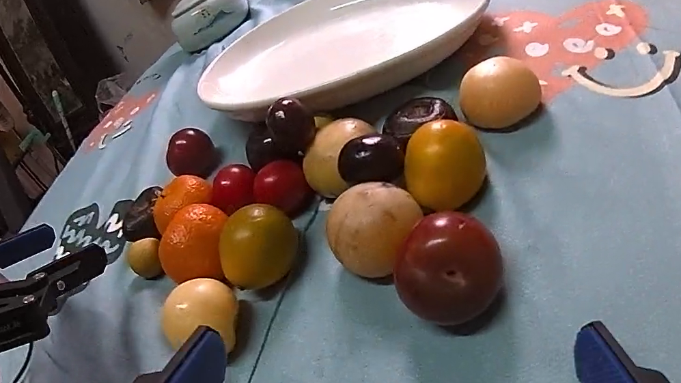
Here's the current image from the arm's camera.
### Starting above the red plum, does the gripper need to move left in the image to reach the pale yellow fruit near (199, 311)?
Yes

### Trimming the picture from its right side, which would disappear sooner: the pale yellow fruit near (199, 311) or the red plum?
The red plum

